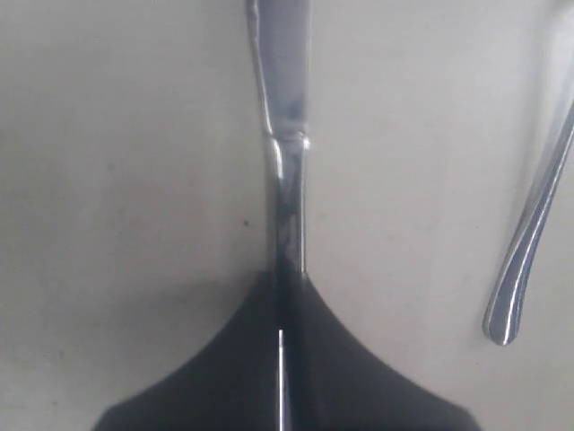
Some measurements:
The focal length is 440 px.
Prompt: The surface at (397,201) further away than the surface at (522,235)?
Response: no

Prompt: From where this photo was taken, how far away is the surface at (368,39) (cm)?
Response: The camera sees the surface at (368,39) at a depth of 12.1 centimeters.

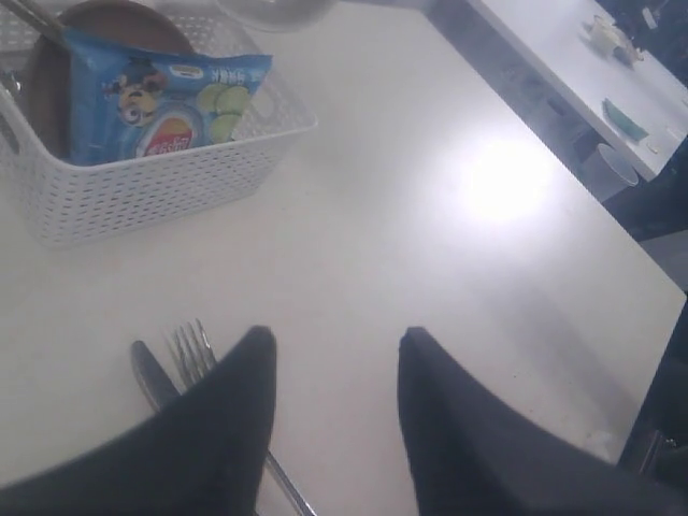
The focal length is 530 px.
Prompt: The surface at (450,165) further away than the surface at (220,198)?
Response: yes

Prompt: From where this photo was taken, how far away is the surface at (469,442) (cm)?
Response: The camera sees the surface at (469,442) at a depth of 7.1 centimeters.

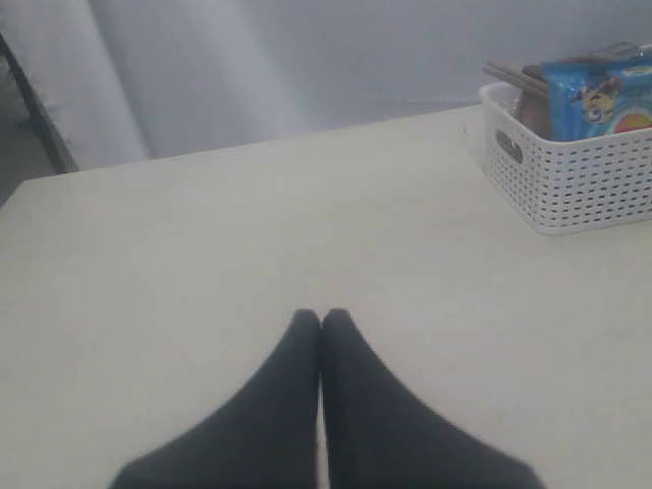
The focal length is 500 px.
Prompt: The surface at (412,276) further away than the surface at (73,63)?
Response: no

Prompt: From where this photo was taken, how far away is the surface at (532,223) (cm)?
Response: The camera sees the surface at (532,223) at a depth of 45.7 centimeters.

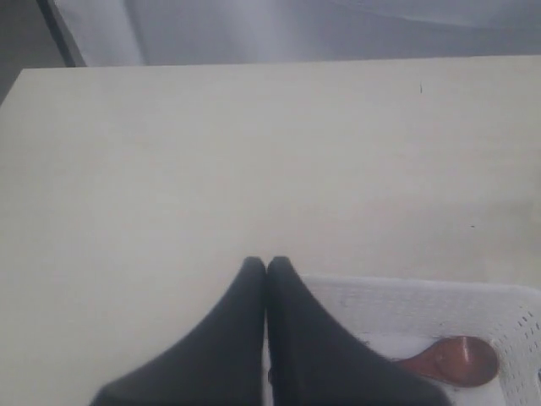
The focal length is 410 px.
Prompt: The surface at (102,161) further away than the surface at (156,302)?
Response: yes

Prompt: From where this photo was taken, how far away is the surface at (487,69) (cm)?
Response: The camera sees the surface at (487,69) at a depth of 60.4 centimeters.

